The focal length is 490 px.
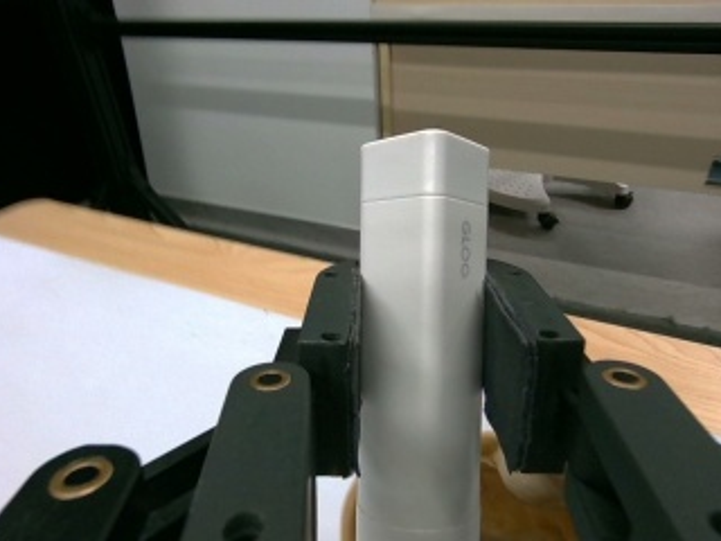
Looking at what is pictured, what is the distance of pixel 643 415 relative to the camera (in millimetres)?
60

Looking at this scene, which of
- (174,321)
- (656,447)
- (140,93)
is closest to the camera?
(656,447)

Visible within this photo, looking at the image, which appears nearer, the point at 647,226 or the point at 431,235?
the point at 431,235

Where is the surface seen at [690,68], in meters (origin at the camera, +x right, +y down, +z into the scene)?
(0.680, -0.416, 0.977)

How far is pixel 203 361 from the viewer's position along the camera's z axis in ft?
0.987

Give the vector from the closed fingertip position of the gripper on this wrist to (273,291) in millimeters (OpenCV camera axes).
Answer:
(-82, 11, 282)

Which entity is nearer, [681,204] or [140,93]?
[140,93]

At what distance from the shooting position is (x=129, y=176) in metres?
1.446

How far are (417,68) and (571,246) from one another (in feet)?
2.436

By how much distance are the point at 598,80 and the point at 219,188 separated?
1.159 m

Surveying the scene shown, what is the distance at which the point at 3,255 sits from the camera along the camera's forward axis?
0.429 m

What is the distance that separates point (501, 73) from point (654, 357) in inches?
39.89

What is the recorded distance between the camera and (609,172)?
3.839 ft

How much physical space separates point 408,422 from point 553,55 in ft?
3.937

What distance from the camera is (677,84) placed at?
1.004 meters

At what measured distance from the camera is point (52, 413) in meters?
0.274

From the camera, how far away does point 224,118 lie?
148.7 cm

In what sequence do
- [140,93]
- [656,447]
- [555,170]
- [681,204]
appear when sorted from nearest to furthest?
1. [656,447]
2. [555,170]
3. [140,93]
4. [681,204]

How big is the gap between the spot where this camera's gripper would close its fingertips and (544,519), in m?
0.067

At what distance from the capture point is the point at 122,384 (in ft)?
0.947

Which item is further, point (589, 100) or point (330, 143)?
point (330, 143)

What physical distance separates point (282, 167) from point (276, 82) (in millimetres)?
254

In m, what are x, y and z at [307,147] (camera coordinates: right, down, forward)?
(-0.154, -0.361, 1.445)

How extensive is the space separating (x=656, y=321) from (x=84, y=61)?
1.592 meters

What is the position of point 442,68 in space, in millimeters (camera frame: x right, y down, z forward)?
(206, -504, 1213)

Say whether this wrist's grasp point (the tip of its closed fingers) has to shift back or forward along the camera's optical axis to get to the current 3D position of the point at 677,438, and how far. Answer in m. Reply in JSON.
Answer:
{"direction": "back", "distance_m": 0.057}

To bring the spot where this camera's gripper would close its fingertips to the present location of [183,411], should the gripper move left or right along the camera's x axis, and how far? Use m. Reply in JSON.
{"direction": "left", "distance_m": 0.109}
